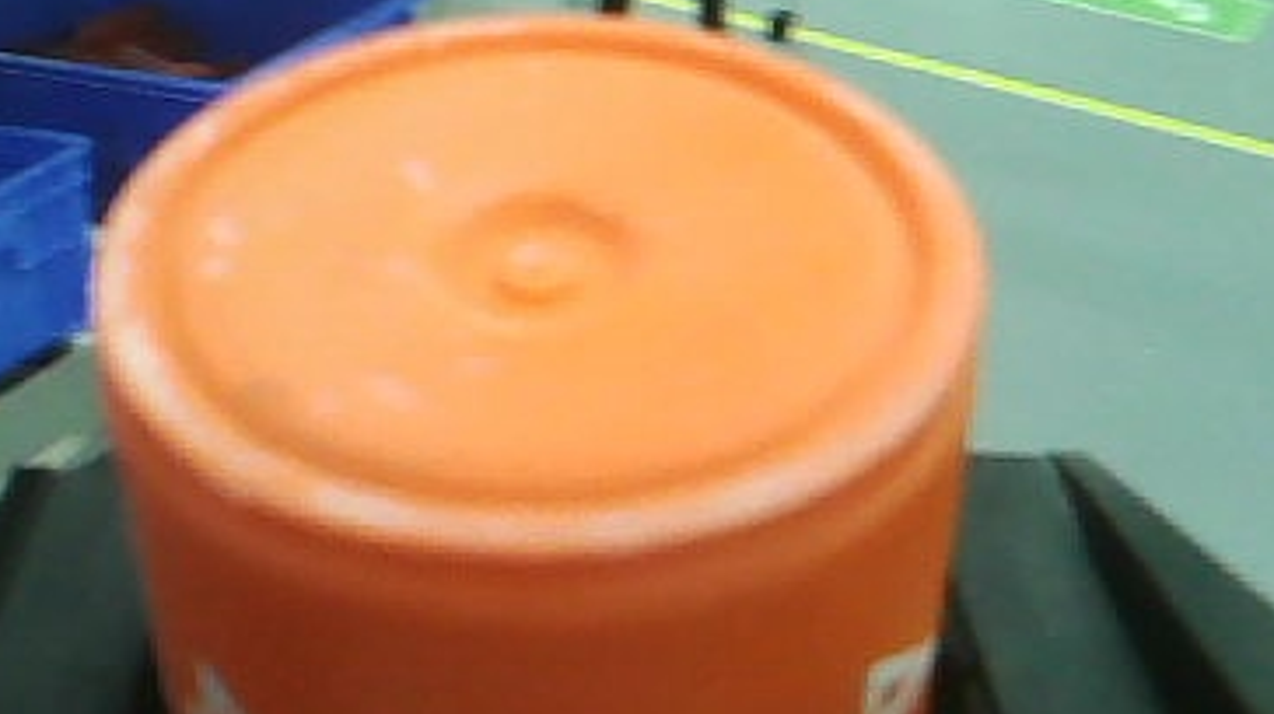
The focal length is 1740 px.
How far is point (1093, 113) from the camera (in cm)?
385.5
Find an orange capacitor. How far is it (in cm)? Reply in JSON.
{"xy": [537, 477], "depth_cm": 7.5}
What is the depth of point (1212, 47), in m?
4.255
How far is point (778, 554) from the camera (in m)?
0.075
